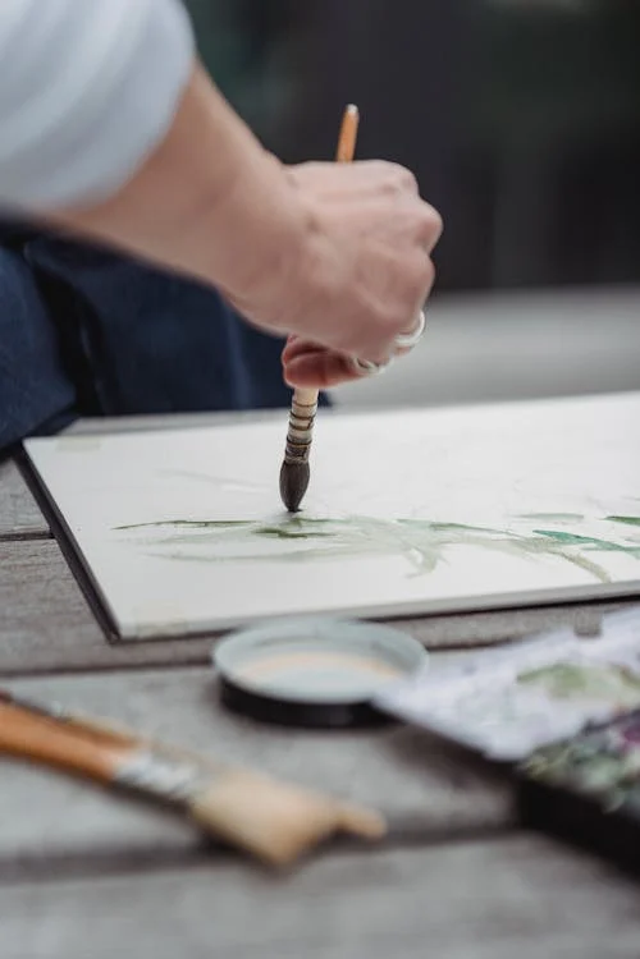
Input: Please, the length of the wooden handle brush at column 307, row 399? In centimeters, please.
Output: 20.5 centimeters
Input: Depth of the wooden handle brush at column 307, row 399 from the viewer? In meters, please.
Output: 1.191 meters
